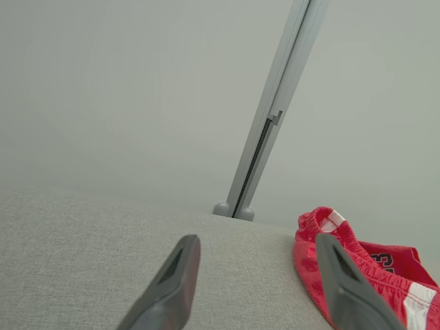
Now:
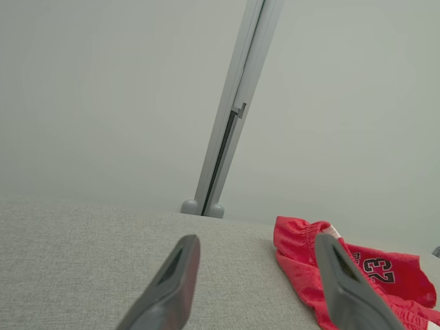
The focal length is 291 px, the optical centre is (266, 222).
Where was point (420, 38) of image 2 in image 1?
out of view
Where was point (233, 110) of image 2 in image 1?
[269, 117]
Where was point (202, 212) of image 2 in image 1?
[233, 214]
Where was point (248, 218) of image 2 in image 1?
[277, 223]
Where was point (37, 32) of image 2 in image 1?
[92, 39]
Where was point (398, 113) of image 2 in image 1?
[434, 124]
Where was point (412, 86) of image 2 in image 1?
out of view
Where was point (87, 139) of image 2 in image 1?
[131, 140]
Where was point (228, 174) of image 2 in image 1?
[260, 179]
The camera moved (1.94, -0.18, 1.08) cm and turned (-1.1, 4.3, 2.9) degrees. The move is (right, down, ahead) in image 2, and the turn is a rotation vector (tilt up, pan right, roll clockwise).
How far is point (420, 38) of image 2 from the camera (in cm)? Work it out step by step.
In image 1: out of view, so can't triangulate
Depth ~ 70.4 cm
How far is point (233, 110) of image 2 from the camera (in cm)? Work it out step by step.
In image 1: (269, 117)
Lens distortion: small
Without the rotation = (269, 117) rotated by (1.1, -4.3, -2.9) degrees = (242, 111)
Shift in x = 242 - 233 = 9 px, too small to triangulate
Depth ~ 66.2 cm
